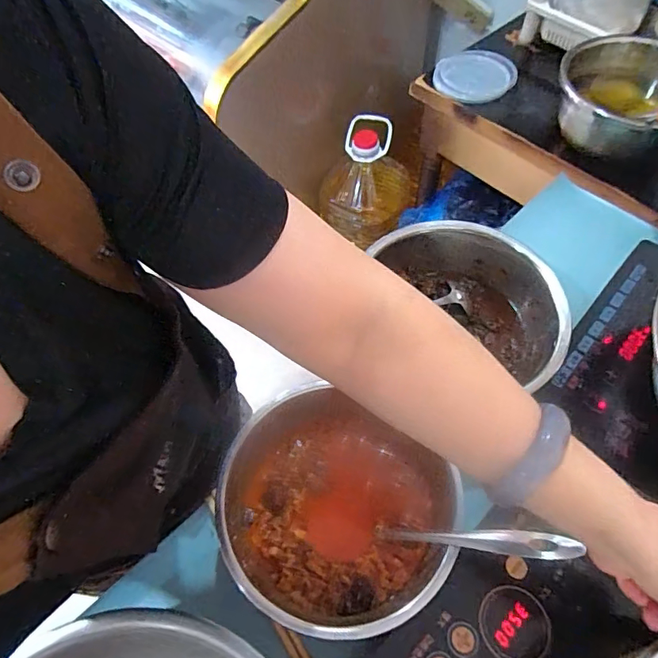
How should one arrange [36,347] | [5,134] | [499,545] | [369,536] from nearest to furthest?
1. [5,134]
2. [36,347]
3. [499,545]
4. [369,536]

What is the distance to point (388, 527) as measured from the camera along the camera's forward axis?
50.3 centimetres

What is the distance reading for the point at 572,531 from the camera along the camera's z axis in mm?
308

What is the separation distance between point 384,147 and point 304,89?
32.4 cm

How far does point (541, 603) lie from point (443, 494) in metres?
0.13

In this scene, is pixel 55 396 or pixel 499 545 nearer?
pixel 55 396

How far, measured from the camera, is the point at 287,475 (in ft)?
1.75

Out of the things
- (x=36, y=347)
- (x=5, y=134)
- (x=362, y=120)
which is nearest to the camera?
(x=5, y=134)

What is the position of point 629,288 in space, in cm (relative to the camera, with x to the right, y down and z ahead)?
(38.7, -5.3, 61.2)

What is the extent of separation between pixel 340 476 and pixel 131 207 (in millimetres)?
402

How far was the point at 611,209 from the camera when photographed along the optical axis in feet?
2.52

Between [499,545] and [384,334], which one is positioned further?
[499,545]

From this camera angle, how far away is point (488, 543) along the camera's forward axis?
1.355ft

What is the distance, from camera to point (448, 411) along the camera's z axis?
11.49 inches

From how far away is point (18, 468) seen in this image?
0.21 meters

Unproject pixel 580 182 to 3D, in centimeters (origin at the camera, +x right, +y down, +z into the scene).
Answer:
(43.4, -25.2, 81.9)

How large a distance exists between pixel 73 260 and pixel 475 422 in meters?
0.23

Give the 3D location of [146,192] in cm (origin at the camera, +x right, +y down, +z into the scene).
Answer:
(-8.0, -6.0, 20.9)

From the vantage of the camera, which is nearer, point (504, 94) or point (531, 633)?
point (531, 633)

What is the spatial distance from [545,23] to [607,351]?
805 mm

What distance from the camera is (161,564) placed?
0.53 meters

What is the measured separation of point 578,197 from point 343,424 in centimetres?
56.8

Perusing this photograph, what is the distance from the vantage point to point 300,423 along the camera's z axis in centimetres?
55.5
